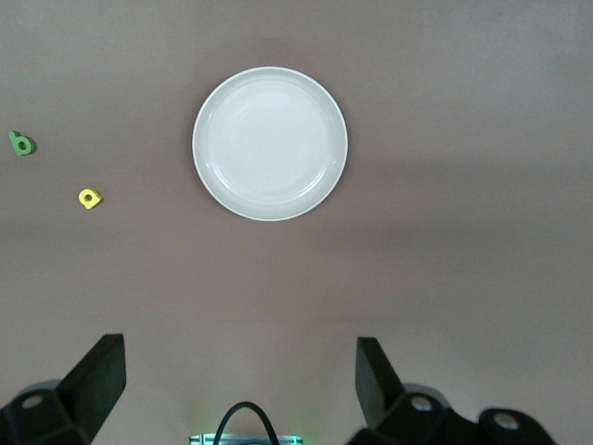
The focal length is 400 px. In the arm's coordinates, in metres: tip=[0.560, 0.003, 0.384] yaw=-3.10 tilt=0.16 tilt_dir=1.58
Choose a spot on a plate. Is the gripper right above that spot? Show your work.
Plate: at (271, 129)
Where the gripper would land: (260, 169)
Gap right in the image ≈ 0.015 m
Gap up in the image ≈ 0.053 m
Image right, in the arm's axes = (cos(yaw), sin(yaw)) = (cos(-3.10), sin(-3.10)) = (-0.999, -0.042)
Image up, in the arm's axes = (-sin(yaw), cos(yaw)) = (0.042, -0.999)
Move = gap right * image right + gap up * image up = 0.015 * (-0.999, -0.042) + 0.053 * (0.042, -0.999) = (-0.013, -0.054) m
Target = tip + move = (0.560, 0.003) + (-0.013, -0.054) = (0.547, -0.051) m
Length of the move = sqrt((-0.013)^2 + (-0.054)^2) = 0.056 m
Lined up (within 0.02 m)? 0.056 >= 0.02, so no
